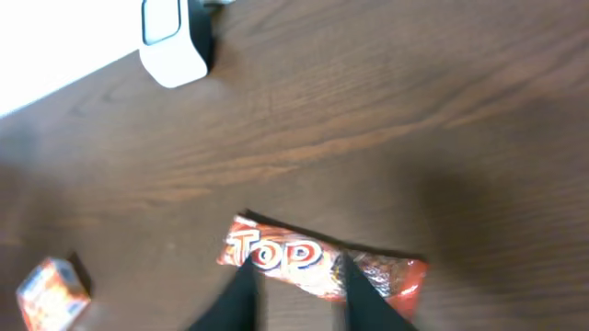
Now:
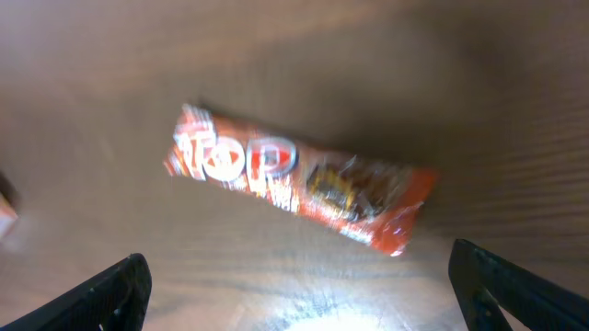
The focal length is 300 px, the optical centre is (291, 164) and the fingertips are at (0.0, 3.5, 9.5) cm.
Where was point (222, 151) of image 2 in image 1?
[263, 249]
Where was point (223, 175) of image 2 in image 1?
[263, 266]
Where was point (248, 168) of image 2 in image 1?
[283, 262]
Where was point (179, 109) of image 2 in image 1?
[230, 219]
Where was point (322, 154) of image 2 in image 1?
[340, 252]
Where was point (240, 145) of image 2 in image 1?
[278, 245]
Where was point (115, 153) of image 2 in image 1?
[176, 249]
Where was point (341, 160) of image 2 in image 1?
[355, 256]
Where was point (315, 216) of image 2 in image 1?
[336, 298]
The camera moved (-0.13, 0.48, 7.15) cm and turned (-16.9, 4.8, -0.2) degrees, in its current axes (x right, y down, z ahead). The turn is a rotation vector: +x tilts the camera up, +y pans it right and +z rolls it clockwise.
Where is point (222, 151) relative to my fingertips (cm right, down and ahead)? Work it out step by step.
Same point in image 1: (263, 249)
Lens distortion: small
With the camera's turn undone = (263, 249) rotated by (16.9, -4.8, 0.2) degrees = (239, 159)
Parallax in x = 239 − 222 = 17 px
Pixels from centre = 239 − 291 = -52 px
Depth = (focal length × move right − pixels from centre × move ahead) / parallax = (300 × (-0.13) − (-52) × 7.15) / 17 = (-39 − (-371.8)) / 17 = 332.8 / 17 = 19.6 cm
Right of the camera = (x − centre x) × depth / focal length = (222 − 291) × 19.6 / 300 = -4.5 cm
Down from the camera = (y − centre y) × depth / focal length = (151 − 164) × 19.6 / 300 = -0.8 cm
Offset = (right, down, depth) − fingertips = (-4.5, -0.8, 19.6) − (0.0, 3.5, 9.5) = (-4.5, -4.3, 10.1) cm
If I closed now, would that point be between the fingertips? no
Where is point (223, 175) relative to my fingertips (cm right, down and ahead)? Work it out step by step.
Same point in image 1: (263, 266)
Lens distortion: small
With the camera's turn undone = (263, 266) rotated by (16.9, -4.8, 0.2) degrees = (239, 174)
Parallax in x = 239 − 223 = 16 px
Pixels from centre = 239 − 291 = -52 px
Depth = (focal length × move right − pixels from centre × move ahead) / parallax = (300 × (-0.13) − (-52) × 7.15) / 16 = (-39 − (-371.8)) / 16 = 332.8 / 16 = 20.8 cm
Right of the camera = (x − centre x) × depth / focal length = (223 − 291) × 20.8 / 300 = -4.7 cm
Down from the camera = (y − centre y) × depth / focal length = (175 − 164) × 20.8 / 300 = 0.8 cm
Offset = (right, down, depth) − fingertips = (-4.7, 0.8, 20.8) − (0.0, 3.5, 9.5) = (-4.7, -2.7, 11.3) cm
If I closed now, would that point be between the fingertips? no
